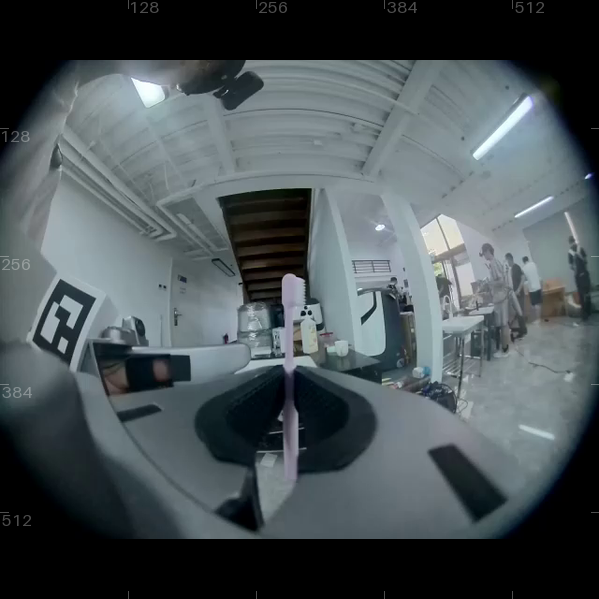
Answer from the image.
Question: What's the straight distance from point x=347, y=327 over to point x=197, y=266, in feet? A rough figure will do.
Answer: 11

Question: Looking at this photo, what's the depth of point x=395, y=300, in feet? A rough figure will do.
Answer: 5

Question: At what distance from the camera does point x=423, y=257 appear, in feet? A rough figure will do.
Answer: 4

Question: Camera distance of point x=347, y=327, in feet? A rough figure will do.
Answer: 5

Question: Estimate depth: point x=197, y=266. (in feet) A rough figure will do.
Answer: 10

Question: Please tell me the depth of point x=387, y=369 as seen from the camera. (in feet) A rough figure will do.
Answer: 5

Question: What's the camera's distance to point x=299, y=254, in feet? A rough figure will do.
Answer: 8

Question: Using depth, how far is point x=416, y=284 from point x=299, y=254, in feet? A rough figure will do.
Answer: 6

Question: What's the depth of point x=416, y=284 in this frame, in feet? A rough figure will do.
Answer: 4

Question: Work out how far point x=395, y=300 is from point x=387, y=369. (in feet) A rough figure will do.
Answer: 3

